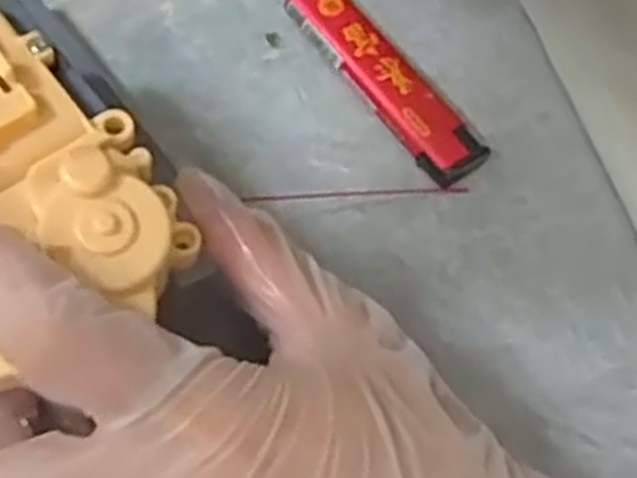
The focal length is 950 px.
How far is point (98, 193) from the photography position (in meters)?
0.200

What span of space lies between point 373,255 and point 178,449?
0.112 m

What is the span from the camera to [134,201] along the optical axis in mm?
201

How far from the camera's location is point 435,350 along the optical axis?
26.8 centimetres

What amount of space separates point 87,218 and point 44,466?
5.0cm

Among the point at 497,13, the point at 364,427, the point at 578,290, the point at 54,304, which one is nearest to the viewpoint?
the point at 54,304

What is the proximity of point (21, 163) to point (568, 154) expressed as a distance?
172mm

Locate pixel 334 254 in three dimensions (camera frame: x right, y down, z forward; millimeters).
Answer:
(4, 4, 277)

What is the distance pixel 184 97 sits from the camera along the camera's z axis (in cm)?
29.0

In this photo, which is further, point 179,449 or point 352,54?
point 352,54

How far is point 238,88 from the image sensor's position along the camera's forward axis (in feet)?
0.964

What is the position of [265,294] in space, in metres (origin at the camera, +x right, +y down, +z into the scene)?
(-0.012, 0.013, 0.218)

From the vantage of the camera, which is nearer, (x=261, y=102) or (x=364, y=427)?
(x=364, y=427)

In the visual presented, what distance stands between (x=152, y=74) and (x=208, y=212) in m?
0.080

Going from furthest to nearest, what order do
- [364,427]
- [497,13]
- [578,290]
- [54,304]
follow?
[497,13] > [578,290] > [364,427] > [54,304]

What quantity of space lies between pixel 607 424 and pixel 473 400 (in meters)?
0.036

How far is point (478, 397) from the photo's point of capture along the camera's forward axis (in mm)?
266

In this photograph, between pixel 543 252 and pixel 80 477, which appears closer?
pixel 80 477

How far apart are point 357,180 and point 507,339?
61mm

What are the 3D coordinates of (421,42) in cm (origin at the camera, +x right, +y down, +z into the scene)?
(3.4, -6.5, 31.4)

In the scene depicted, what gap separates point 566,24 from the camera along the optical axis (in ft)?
1.053

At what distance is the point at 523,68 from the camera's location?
313mm

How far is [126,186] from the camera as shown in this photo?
0.202 metres
